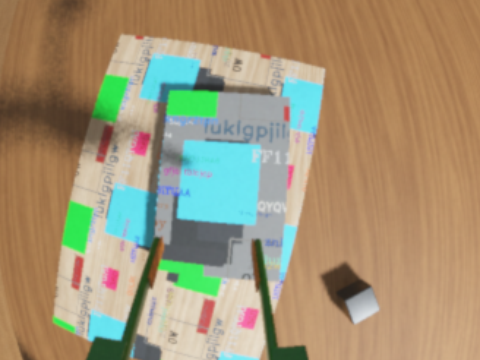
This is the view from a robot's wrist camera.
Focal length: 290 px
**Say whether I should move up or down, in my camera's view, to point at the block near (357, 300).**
down

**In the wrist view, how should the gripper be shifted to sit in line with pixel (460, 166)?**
30 cm to the right; 0 cm up

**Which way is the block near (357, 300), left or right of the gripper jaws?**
right

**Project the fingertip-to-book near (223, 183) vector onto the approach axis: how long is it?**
9 cm

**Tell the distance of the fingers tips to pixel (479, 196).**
35 cm

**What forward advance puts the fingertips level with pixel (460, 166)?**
11 cm

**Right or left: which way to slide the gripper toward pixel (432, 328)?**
right

